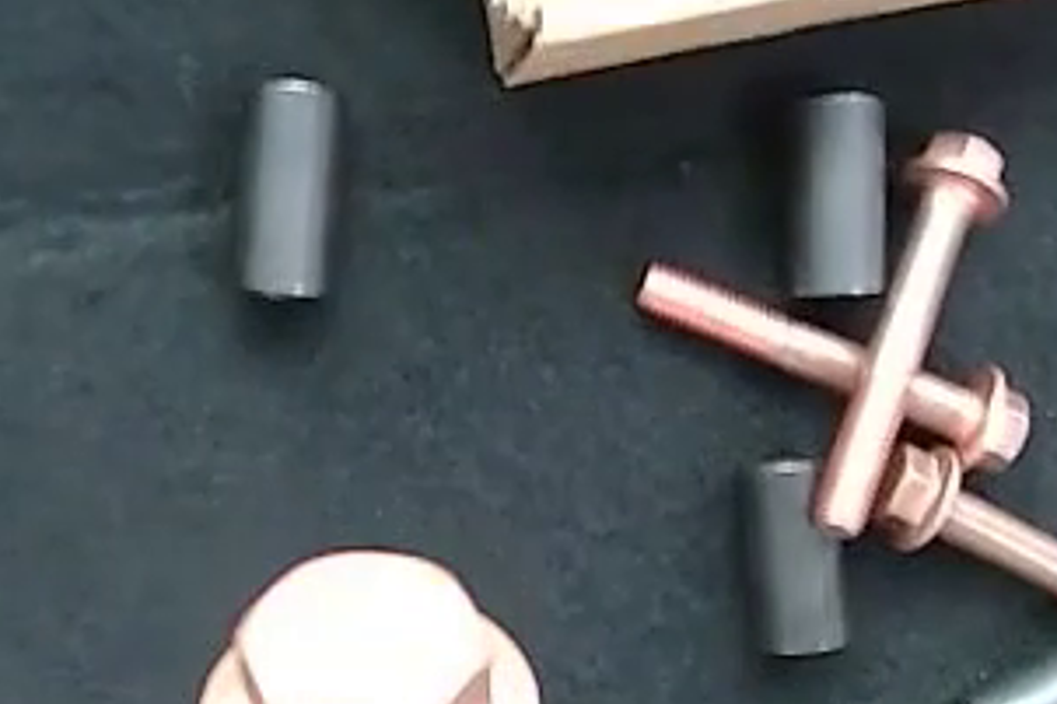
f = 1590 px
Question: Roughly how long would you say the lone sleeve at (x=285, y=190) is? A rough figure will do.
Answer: Roughly 0.04 meters at its longest.

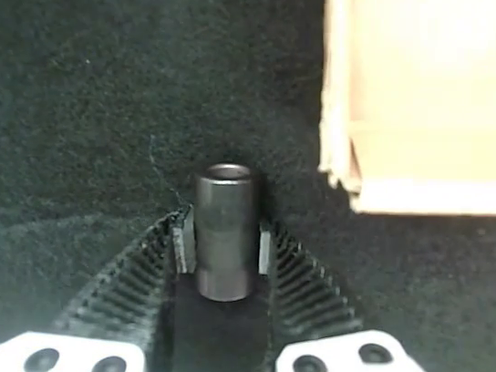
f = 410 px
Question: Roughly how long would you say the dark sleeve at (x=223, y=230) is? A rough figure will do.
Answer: Roughly 0.04 meters at its longest.

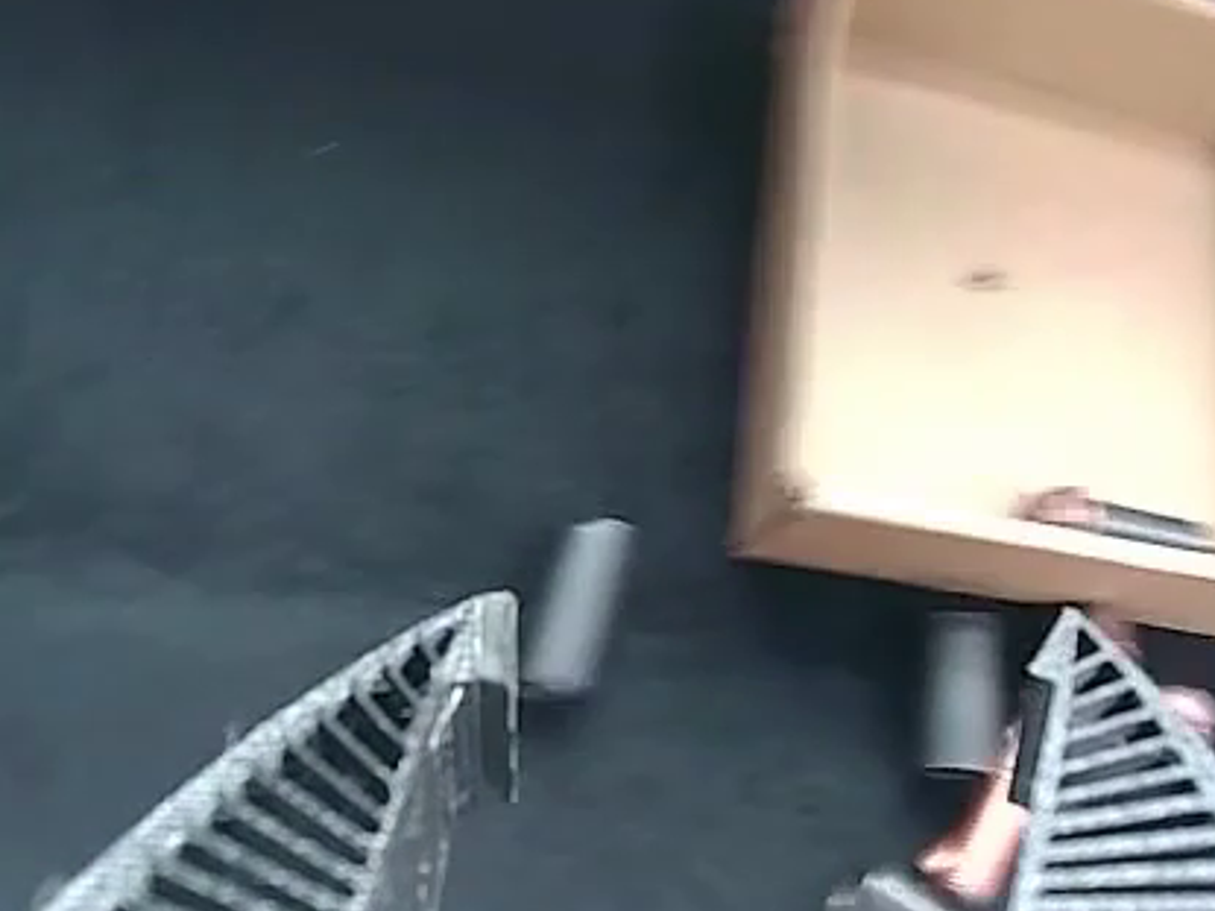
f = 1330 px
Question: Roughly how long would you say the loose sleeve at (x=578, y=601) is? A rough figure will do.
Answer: Roughly 0.04 meters at its longest.

